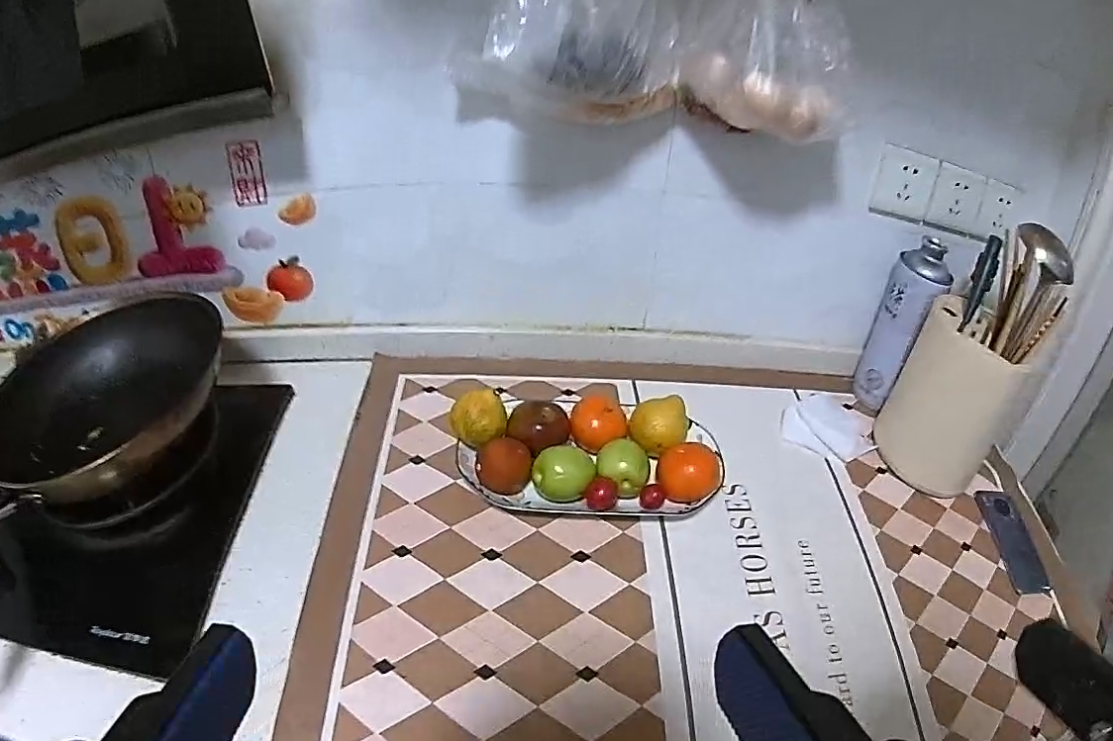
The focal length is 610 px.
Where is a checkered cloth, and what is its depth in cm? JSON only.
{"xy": [496, 738], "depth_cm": 43.2}
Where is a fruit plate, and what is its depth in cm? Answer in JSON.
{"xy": [524, 502], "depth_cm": 58.9}
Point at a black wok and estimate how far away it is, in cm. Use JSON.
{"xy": [100, 404], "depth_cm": 62.6}
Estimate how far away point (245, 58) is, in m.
0.433
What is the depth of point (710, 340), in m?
0.736
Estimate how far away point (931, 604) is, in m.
0.486
